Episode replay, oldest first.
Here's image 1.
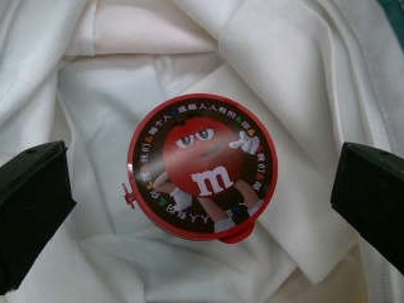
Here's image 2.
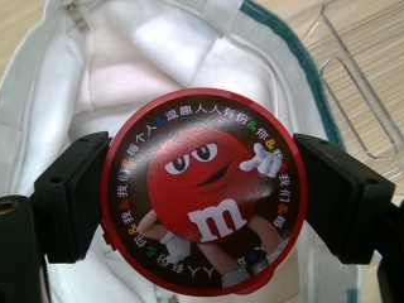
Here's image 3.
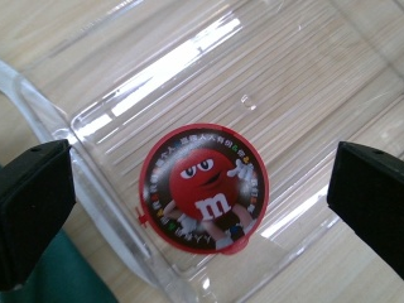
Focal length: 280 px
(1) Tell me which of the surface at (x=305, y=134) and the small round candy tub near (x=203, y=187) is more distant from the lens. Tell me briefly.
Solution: It would be the surface at (x=305, y=134).
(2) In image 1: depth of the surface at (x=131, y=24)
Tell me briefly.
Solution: About 7.4 inches from the camera.
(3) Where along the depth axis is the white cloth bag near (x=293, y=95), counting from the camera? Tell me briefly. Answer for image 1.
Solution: Somewhere near 7.0 inches.
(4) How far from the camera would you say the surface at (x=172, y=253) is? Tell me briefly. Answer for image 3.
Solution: 7.9 inches, roughly.
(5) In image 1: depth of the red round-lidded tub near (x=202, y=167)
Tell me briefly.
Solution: Around 4.5 inches.
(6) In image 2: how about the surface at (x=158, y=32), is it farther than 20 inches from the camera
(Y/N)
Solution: N
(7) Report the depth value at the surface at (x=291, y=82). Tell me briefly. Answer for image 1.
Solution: Around 7.0 inches.
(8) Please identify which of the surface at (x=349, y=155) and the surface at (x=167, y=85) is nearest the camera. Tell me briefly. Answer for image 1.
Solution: That's the surface at (x=349, y=155).
